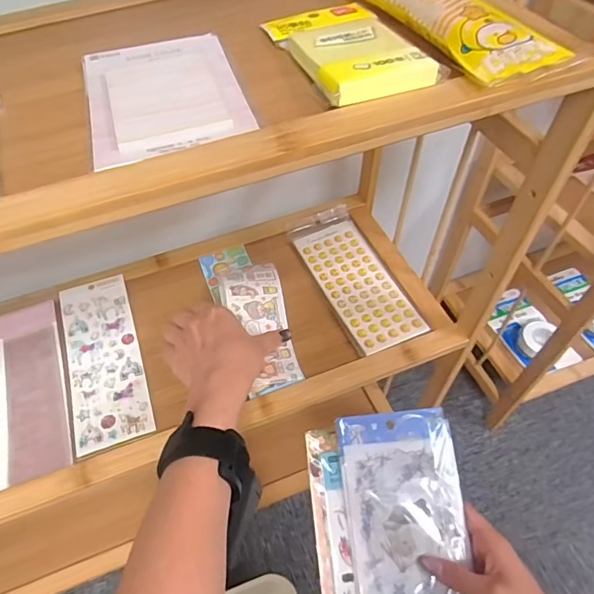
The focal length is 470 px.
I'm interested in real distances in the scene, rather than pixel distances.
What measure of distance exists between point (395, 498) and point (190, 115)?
371 millimetres

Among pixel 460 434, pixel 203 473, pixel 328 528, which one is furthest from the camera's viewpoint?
pixel 460 434

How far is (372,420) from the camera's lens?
0.45 m

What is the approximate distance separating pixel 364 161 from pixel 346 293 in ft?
0.52

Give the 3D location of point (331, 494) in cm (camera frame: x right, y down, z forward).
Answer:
(3.0, 18.0, 44.1)

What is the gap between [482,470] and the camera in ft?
2.56

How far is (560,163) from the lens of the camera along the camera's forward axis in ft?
1.01

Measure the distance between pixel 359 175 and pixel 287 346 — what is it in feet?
0.79

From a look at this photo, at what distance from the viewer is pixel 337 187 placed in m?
0.59

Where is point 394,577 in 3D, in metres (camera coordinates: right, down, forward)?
(0.083, 0.243, 0.425)

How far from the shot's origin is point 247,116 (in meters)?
0.23

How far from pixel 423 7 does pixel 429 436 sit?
0.35 metres

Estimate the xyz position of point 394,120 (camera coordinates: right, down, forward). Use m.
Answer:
(0.045, -0.083, 0.223)

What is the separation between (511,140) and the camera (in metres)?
0.34

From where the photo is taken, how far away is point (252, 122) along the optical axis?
23.1 centimetres

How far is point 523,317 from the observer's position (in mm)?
835

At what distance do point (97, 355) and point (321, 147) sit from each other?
0.35 m

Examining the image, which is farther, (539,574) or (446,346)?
(539,574)

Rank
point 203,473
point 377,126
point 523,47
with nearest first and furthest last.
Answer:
point 377,126 < point 523,47 < point 203,473

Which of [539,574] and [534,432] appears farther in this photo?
[534,432]

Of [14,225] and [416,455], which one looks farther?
[416,455]

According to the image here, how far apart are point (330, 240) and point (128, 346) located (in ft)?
0.82

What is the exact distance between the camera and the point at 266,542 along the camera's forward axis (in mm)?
711
